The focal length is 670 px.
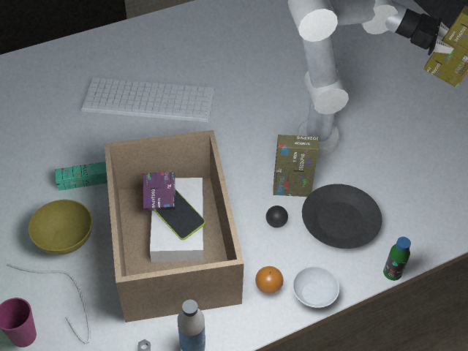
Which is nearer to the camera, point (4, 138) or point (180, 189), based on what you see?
point (180, 189)

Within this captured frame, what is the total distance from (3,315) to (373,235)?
850 mm

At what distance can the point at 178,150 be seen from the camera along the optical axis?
161.3 centimetres

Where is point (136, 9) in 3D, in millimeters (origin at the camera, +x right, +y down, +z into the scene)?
(-486, -825, 3321)

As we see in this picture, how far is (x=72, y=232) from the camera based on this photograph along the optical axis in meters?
1.60

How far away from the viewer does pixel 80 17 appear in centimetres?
285.4

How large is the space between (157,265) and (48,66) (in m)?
0.78

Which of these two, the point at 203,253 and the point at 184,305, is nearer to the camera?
the point at 184,305

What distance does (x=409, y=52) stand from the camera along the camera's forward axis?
6.731 feet

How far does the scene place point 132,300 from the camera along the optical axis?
1394 millimetres

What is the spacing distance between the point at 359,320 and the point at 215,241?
0.88 metres

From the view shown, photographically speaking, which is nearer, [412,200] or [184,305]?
[184,305]

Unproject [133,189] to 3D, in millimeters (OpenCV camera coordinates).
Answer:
(-255, 34, 1692)

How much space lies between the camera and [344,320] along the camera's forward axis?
88.77 inches

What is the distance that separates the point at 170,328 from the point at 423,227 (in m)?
0.66

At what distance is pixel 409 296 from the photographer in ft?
7.60

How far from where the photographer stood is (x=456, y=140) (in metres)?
1.82
